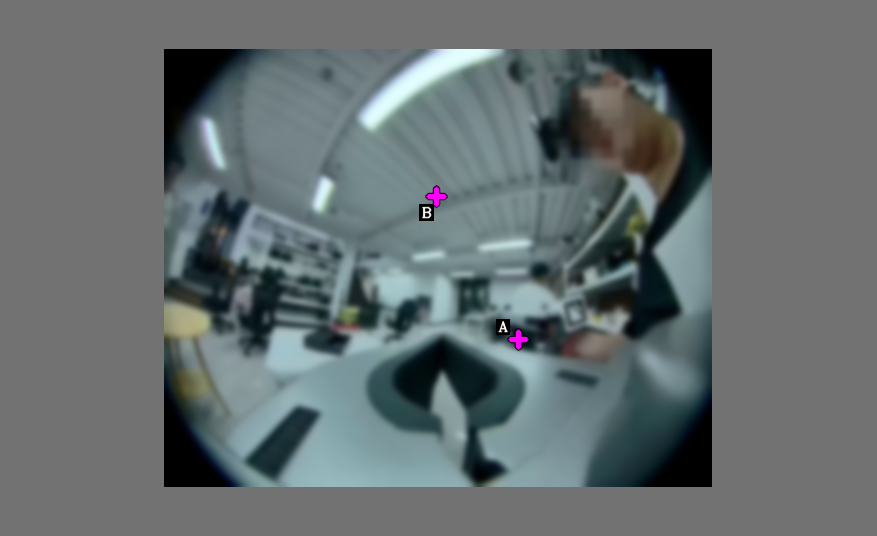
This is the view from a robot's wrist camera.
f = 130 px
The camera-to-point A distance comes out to 0.27 m.
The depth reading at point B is 2.10 m.
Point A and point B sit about 2.36 m from each other.
